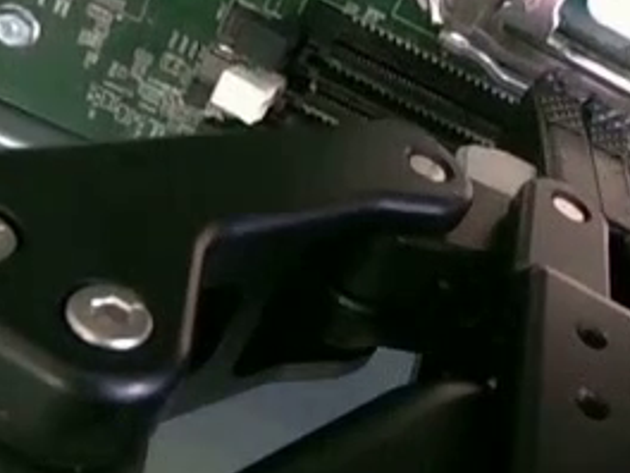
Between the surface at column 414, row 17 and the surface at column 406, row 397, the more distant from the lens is the surface at column 414, row 17.
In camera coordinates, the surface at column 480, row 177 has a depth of 4.9 inches.
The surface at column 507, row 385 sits 3.3 inches from the camera.
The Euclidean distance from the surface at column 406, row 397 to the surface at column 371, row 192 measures 1.0 inches.
